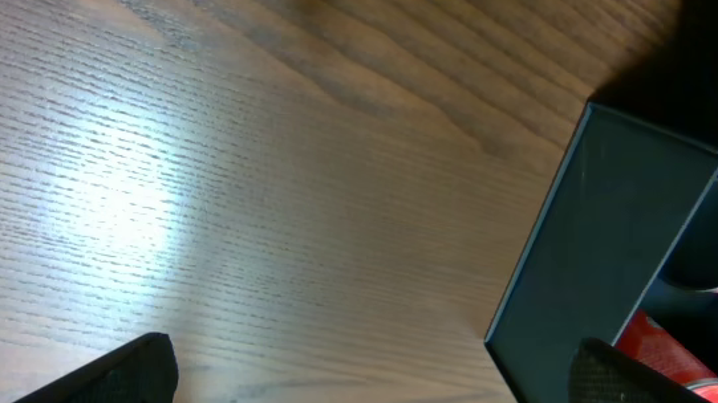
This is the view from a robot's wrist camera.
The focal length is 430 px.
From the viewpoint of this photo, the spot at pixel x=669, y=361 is 24.8 centimeters away.
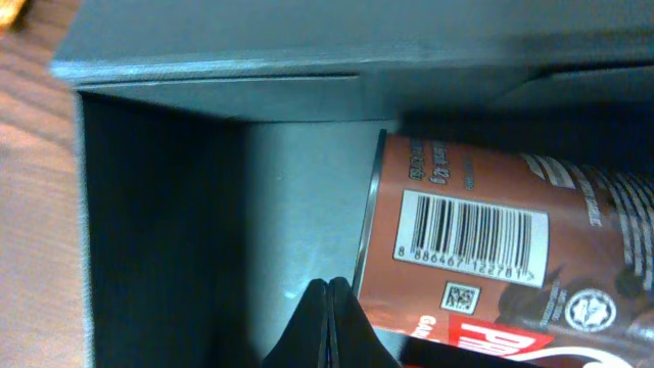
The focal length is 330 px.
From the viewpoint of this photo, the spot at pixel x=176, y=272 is 13.6 centimeters away.
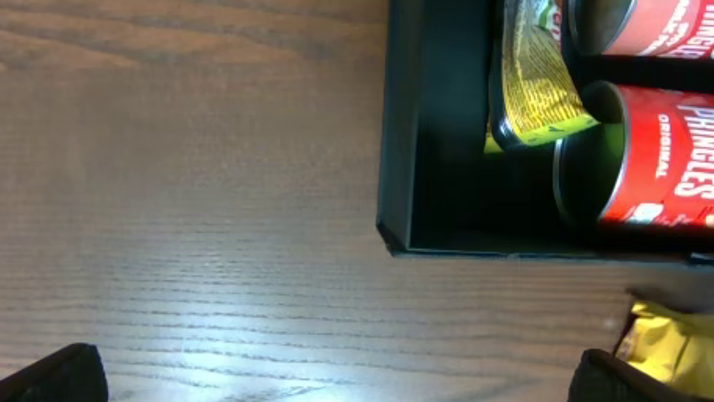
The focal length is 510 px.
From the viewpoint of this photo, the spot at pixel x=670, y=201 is 21.6 centimeters away.
